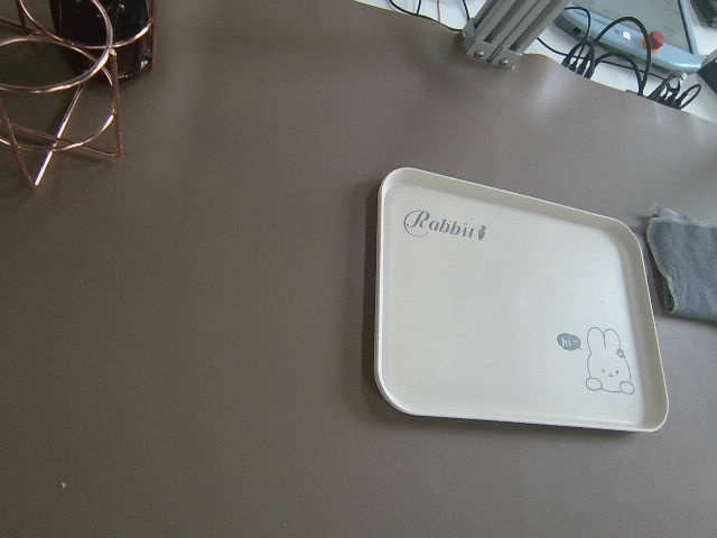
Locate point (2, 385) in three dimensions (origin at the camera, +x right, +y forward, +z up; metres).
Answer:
(-0.218, 0.317, -0.069)

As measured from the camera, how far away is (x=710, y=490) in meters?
0.498

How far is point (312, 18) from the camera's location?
1.658 ft

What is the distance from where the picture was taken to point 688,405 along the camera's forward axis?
0.524m

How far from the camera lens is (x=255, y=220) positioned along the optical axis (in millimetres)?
415

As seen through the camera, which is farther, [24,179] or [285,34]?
[285,34]

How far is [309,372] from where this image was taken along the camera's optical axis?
39.0 centimetres

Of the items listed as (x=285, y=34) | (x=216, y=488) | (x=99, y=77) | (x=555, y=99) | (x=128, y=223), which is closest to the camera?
(x=216, y=488)

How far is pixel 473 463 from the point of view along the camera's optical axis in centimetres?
41.6

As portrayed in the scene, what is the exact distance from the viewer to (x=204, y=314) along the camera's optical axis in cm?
37.6

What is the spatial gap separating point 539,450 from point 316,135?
333mm

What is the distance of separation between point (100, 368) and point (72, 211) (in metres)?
0.113

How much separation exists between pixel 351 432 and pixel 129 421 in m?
0.153

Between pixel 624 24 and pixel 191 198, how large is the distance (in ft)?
2.572

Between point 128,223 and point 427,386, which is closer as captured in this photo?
point 128,223

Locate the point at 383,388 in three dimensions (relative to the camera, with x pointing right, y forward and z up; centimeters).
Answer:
(1.9, 39.6, -8.8)

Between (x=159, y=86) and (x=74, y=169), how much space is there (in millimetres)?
99

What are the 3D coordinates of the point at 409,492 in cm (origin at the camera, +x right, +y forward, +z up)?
(3.8, 38.9, -16.4)

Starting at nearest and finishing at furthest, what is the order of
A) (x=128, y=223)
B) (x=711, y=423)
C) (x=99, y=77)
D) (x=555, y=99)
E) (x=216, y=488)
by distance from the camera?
(x=216, y=488), (x=128, y=223), (x=99, y=77), (x=711, y=423), (x=555, y=99)

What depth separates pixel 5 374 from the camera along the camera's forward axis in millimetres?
319

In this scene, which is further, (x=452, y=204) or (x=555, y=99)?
(x=555, y=99)

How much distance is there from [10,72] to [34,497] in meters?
0.296

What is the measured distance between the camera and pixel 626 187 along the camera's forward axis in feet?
1.964
